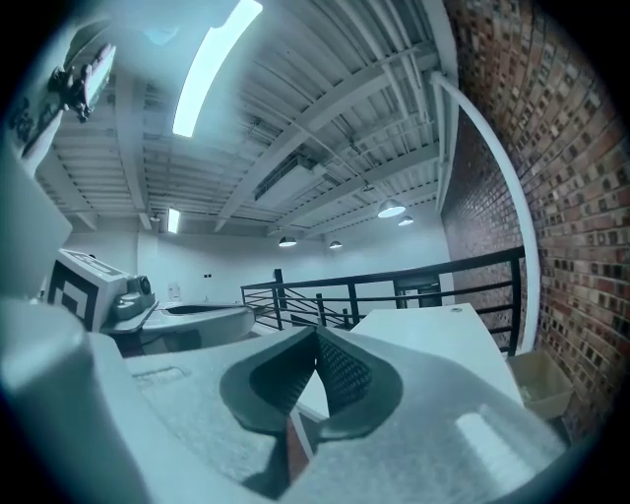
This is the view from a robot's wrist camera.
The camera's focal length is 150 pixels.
> Which has more distance from the camera: pixel (247, 120) or pixel (348, 244)?
pixel (348, 244)
> Pixel (321, 171) and pixel (432, 223): which is further from the camera?
pixel (432, 223)
> Give an estimate of the distance between pixel (221, 291) and pixel (348, 240).
17.5 feet
> Please compare pixel (221, 291) and pixel (348, 240) and say which is nearer to the camera.
pixel (221, 291)
> what is distance of pixel (334, 144) to the camera
6.7 feet
